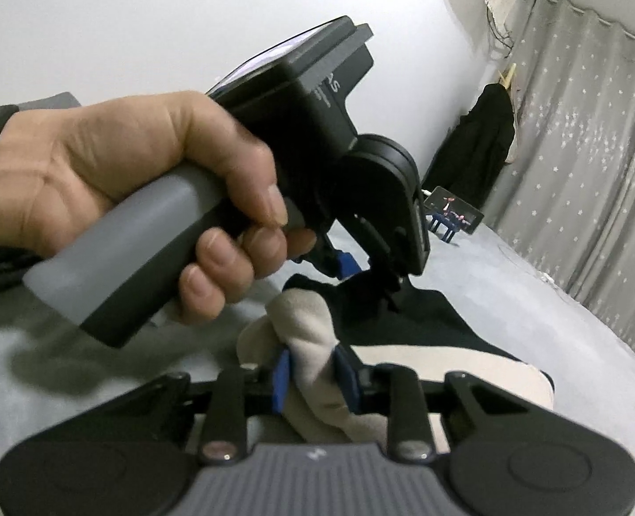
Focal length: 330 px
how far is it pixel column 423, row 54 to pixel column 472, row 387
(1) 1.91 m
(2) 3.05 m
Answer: 1
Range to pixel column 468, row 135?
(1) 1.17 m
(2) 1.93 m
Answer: 2
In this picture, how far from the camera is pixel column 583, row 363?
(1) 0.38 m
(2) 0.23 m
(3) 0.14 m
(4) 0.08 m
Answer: 1
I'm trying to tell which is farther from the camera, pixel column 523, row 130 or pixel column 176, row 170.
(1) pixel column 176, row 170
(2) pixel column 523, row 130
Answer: 2
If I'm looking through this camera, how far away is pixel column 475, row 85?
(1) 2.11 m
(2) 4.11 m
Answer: 1
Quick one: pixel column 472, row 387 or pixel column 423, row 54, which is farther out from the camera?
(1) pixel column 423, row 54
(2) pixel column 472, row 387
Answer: 1
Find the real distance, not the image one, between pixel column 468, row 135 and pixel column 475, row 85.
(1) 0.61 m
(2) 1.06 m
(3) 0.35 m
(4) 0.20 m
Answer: 1
